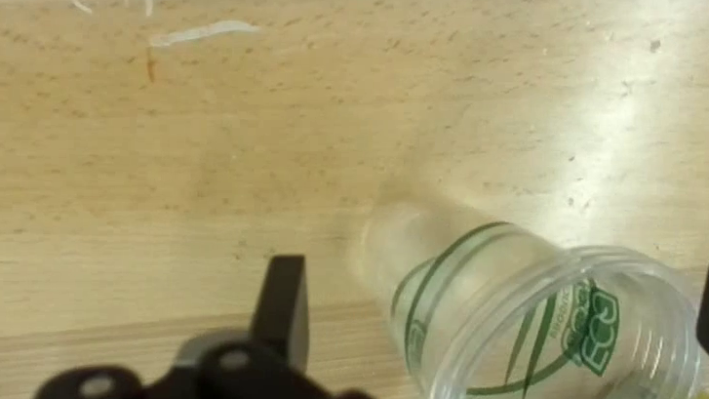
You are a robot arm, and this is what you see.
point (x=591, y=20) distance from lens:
0.314 metres.
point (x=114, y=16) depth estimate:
0.287 metres.
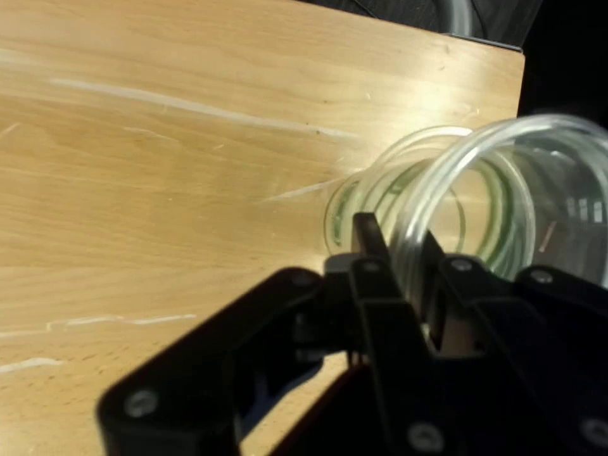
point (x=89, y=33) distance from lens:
0.239 metres.
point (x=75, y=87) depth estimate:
0.239 metres.
